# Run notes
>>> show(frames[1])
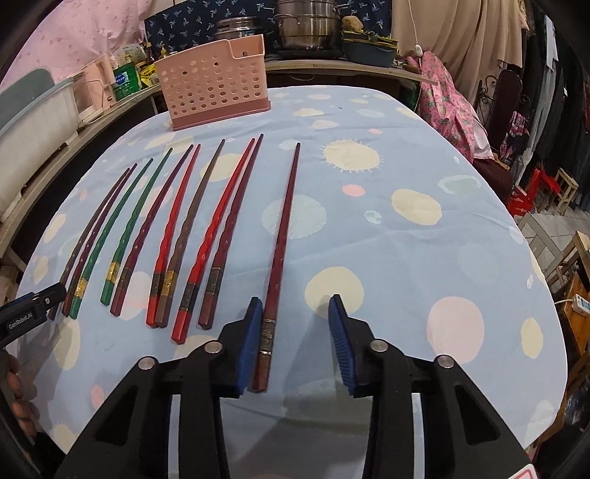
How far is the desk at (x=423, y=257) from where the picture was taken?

14.3 cm.

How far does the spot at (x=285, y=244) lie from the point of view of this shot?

15.6 cm.

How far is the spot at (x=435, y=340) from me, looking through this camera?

10.8 cm.

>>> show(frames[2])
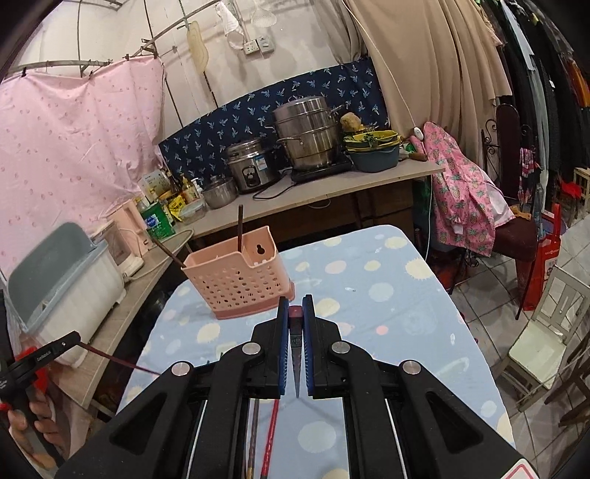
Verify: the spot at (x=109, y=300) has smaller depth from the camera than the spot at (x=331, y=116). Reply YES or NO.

YES.

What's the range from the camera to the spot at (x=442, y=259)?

110.7 cm.

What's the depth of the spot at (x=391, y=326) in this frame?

31.9 cm.

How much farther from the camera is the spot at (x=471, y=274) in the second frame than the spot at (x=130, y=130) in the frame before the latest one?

71.7 cm.

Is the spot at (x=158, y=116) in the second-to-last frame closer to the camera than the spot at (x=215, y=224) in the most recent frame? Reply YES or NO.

YES.

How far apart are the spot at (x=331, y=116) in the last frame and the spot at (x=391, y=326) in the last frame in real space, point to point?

89.3 cm.

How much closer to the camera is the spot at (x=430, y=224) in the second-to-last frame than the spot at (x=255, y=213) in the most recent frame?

68.8 cm.

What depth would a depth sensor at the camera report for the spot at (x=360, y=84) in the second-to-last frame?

72.4 cm.

